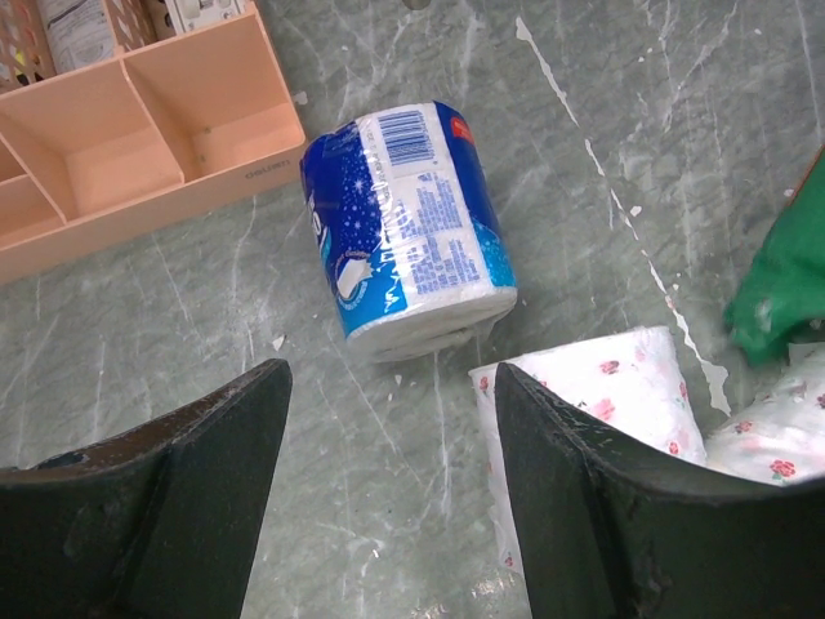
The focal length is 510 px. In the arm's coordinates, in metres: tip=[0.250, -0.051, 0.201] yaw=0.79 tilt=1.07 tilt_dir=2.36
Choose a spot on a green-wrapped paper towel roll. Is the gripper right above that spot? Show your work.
Green-wrapped paper towel roll: at (777, 302)
Going straight down, the gripper lands at: (419, 399)
Error right in the image ~ 0.189 m
Error up in the image ~ 0.047 m
Image right, in the arm's axes = (cos(yaw), sin(yaw)) = (cos(0.79), sin(0.79)) = (0.704, 0.710)
Image up, in the arm's axes = (-sin(yaw), cos(yaw)) = (-0.710, 0.704)
Move = error right * image right + error up * image up = 0.189 * (0.704, 0.710) + 0.047 * (-0.710, 0.704) = (0.100, 0.167) m
Goal = tip + move = (0.250, -0.051) + (0.100, 0.167) = (0.350, 0.116) m
Distance to move = sqrt(0.100**2 + 0.167**2) = 0.195 m
Lined up (within 0.02 m)? 0.195 >= 0.02, so no
